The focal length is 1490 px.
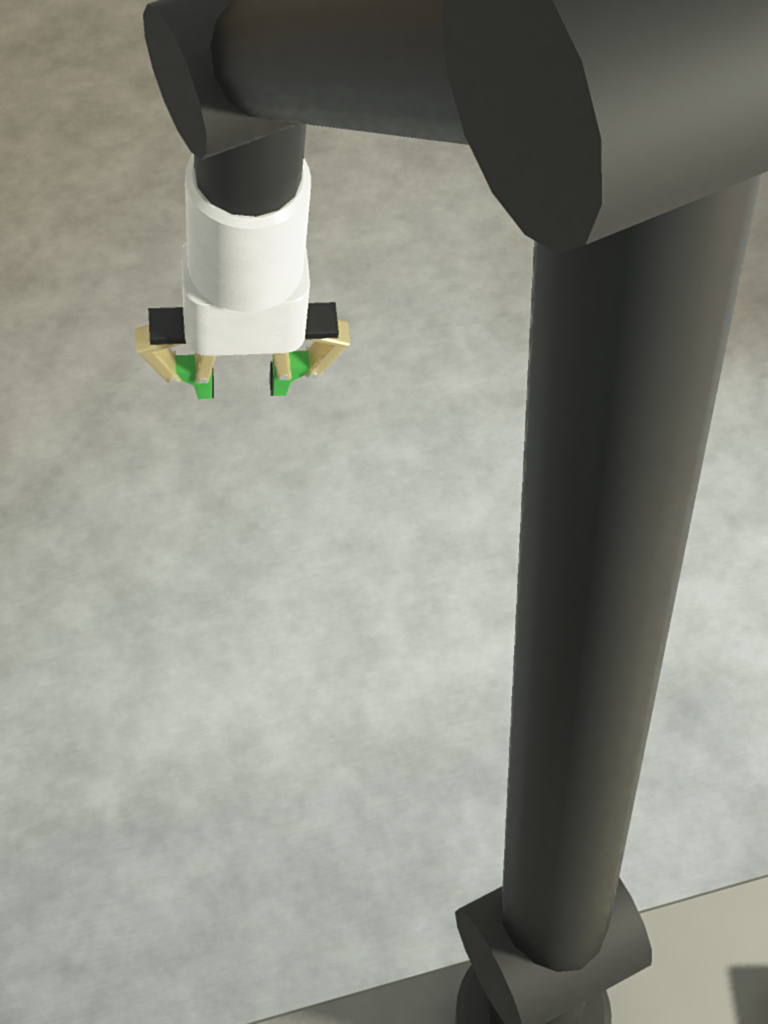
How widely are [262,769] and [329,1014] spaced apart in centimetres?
91.2

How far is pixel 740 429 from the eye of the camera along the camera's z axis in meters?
1.946

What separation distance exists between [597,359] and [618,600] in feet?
0.310

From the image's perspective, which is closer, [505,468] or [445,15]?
[445,15]

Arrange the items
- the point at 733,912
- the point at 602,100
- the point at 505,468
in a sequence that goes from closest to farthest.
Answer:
the point at 602,100
the point at 733,912
the point at 505,468

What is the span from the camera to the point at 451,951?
5.159ft

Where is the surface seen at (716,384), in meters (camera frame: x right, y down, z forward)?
(0.079, -0.030, 0.354)

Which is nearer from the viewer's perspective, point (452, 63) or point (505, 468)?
point (452, 63)

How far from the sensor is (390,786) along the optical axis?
1677 mm

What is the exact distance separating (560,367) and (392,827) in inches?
53.76

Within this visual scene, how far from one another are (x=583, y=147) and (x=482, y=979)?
1.596 ft

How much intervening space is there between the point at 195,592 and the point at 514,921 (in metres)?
1.250

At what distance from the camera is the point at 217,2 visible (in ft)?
1.804

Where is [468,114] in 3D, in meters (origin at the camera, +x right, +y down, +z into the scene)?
(0.017, -0.081, 0.303)

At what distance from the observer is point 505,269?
2.108 m

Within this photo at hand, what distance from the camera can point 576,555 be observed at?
1.273 feet

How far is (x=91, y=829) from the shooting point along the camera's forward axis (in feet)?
5.425

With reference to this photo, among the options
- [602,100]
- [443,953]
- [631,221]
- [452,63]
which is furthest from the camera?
[443,953]

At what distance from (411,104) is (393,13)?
2.3cm

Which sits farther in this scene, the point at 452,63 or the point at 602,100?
the point at 452,63

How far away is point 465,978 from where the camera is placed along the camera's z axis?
2.502 feet

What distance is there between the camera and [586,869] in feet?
1.784

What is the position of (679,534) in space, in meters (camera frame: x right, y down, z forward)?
(0.077, 0.006, 0.390)
